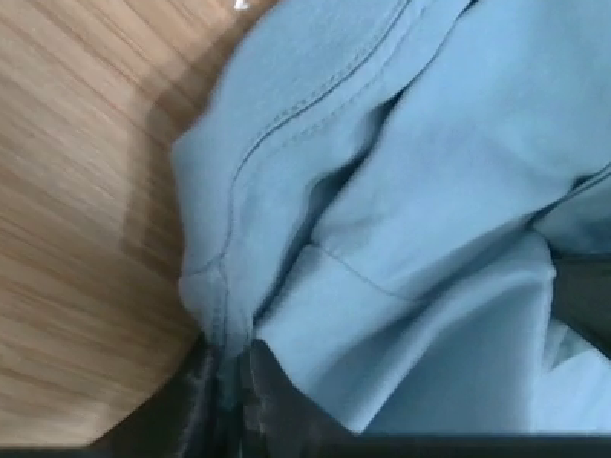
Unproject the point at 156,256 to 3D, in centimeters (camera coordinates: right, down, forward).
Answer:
(-3.3, 0.6, 13.1)

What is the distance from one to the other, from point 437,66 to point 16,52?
0.106 m

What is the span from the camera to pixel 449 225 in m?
0.187

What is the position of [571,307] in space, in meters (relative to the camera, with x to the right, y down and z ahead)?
(0.093, 0.028, 0.219)

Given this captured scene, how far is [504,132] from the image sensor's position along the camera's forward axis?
194mm

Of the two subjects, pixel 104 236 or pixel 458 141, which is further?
pixel 458 141

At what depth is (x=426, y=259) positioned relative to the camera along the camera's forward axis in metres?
0.186

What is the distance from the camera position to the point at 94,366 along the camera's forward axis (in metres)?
0.129

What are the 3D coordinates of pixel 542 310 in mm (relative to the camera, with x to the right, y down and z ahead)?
(84, 29, 220)

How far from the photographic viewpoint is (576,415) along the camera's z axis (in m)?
0.294

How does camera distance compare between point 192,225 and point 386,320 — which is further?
point 386,320

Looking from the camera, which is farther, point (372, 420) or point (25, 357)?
point (372, 420)

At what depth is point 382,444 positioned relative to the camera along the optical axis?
0.034 m

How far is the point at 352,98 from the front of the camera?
0.475 ft

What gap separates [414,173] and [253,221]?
0.053 metres

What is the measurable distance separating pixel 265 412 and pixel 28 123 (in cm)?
6.5

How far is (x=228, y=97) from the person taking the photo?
0.406 ft

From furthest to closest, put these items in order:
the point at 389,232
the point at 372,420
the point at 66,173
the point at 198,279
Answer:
the point at 372,420 > the point at 389,232 > the point at 198,279 > the point at 66,173

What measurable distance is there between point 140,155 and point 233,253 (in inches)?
1.20

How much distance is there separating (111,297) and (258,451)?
63 mm

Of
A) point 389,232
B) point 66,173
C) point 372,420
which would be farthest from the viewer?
point 372,420

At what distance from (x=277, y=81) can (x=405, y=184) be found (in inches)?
2.11

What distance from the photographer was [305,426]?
8.8 centimetres
